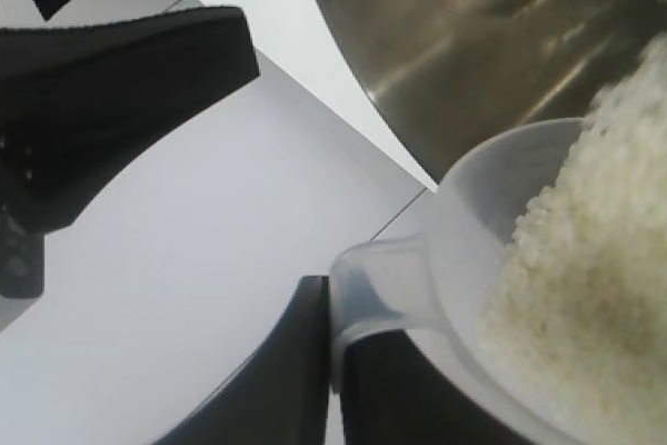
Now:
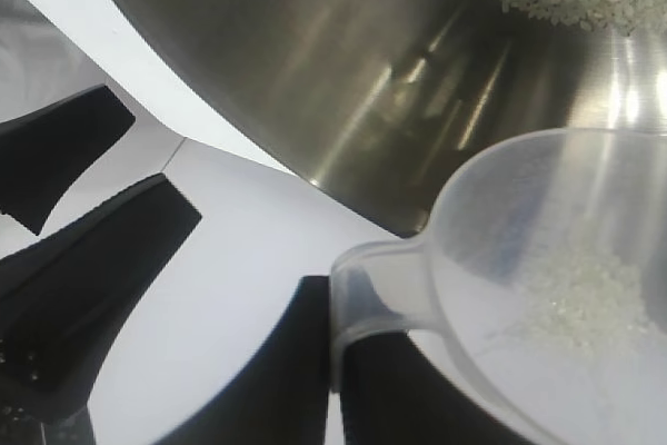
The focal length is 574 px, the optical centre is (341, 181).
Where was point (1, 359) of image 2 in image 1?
[1, 143]
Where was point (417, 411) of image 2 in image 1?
on the gripper
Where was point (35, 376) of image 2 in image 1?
[29, 175]
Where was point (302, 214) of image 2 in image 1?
[288, 121]
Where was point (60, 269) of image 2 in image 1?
[95, 70]
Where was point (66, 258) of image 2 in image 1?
[105, 60]
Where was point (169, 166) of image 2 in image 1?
hidden
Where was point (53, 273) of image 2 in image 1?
[87, 71]
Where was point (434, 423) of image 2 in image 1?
on the gripper
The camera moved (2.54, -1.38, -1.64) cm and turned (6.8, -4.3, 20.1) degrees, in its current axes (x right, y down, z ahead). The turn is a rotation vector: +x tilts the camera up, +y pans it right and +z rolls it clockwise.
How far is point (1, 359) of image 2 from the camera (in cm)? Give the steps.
Match in image 1: (1, 143)
Lens distortion: small
With the camera's turn undone = (1, 143) rotated by (-6.8, 4.3, -20.1) degrees = (72, 318)
Disparity in x = 72 - 1 = 71 px
Pixels from centre = 72 - 341 = -269 px
Depth = (focal length * move right - pixels from centre * move ahead) / disparity = (574 * 2.54 - (-269) * (-1.64)) / 71 = (1457.96 - 441.16) / 71 = 1016.8 / 71 = 14.3 cm
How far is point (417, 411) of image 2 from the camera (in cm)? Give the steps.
Match in image 1: it moves with the camera, so can't triangulate
Depth by eye ≈ 7.2 cm
